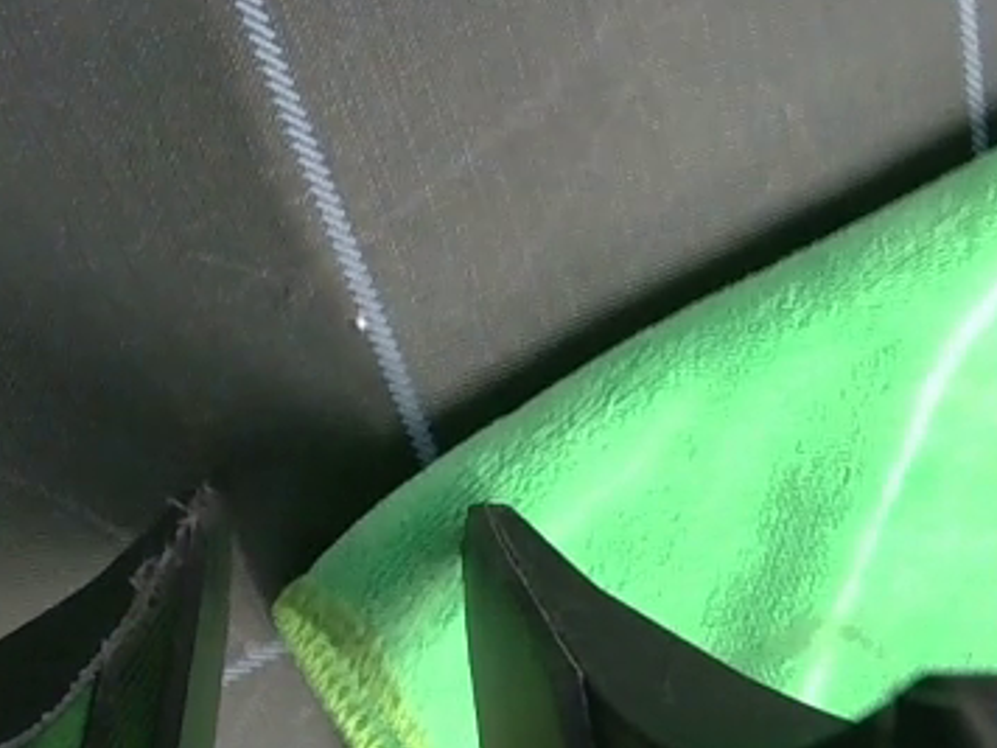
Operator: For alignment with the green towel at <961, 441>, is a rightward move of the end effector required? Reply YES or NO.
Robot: YES
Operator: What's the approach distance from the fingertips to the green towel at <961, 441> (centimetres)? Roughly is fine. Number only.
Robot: 3
